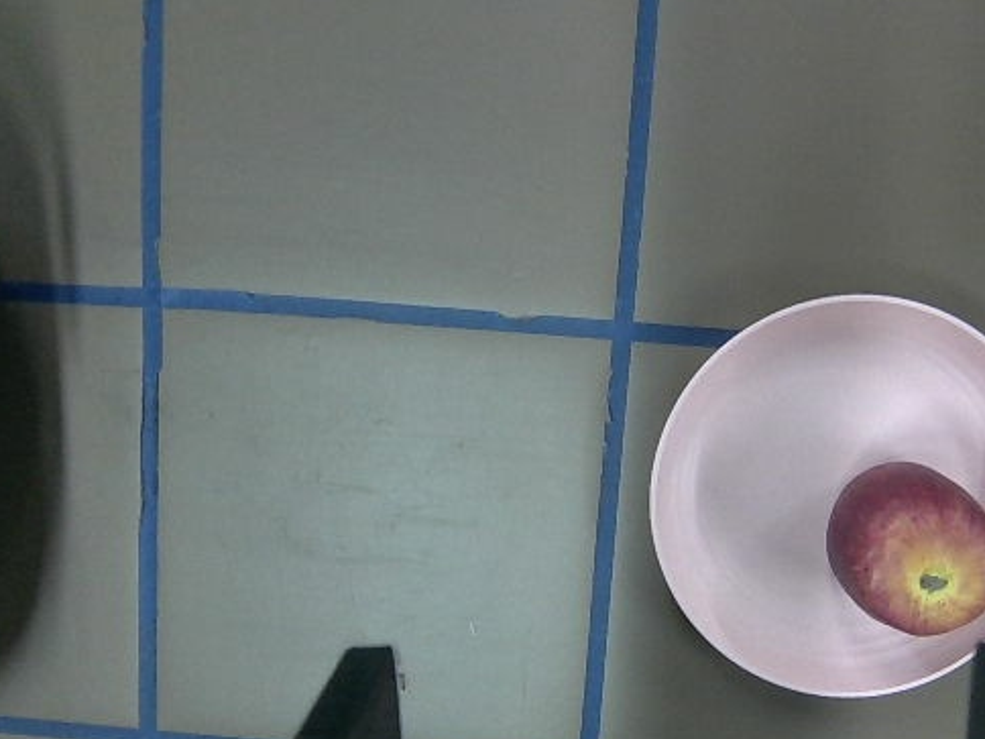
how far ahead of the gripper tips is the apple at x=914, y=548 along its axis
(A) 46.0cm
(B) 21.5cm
B
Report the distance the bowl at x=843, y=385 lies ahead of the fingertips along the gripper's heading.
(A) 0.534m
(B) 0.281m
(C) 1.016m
B
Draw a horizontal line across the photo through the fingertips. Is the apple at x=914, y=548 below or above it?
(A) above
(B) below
A
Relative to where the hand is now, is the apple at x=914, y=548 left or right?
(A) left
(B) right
B
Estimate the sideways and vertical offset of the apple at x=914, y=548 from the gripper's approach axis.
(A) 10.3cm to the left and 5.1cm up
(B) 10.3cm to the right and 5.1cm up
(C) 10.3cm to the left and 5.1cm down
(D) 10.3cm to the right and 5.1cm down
D
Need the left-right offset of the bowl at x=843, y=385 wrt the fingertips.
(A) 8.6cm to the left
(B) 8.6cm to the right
B
